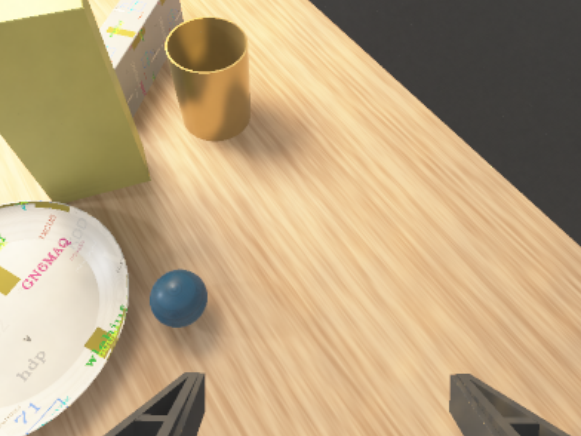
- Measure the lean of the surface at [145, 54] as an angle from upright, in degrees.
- 0°
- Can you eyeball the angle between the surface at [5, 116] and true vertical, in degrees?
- 0°
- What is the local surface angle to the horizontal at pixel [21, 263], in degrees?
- 0°
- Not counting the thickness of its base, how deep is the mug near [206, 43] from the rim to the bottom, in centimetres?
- 10.9 cm
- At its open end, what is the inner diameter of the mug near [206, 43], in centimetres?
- 8.2 cm
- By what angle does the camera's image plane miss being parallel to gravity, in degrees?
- 62°
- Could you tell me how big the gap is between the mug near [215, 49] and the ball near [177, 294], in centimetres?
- 17.5 cm
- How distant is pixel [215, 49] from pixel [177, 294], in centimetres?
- 29.0 cm
